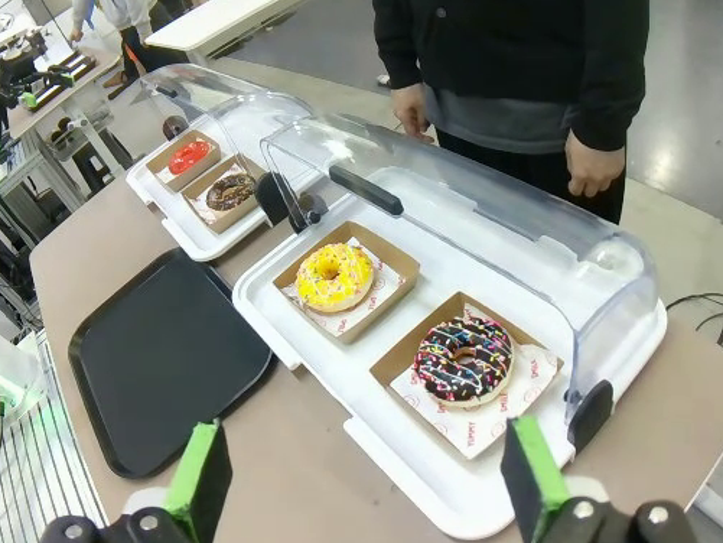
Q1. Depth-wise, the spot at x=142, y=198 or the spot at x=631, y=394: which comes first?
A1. the spot at x=631, y=394

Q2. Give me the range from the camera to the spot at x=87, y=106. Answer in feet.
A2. 5.8 feet

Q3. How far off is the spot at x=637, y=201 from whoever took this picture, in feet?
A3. 5.1 feet

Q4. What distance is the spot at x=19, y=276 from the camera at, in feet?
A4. 7.2 feet

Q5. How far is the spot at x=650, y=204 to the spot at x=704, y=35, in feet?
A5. 4.7 feet

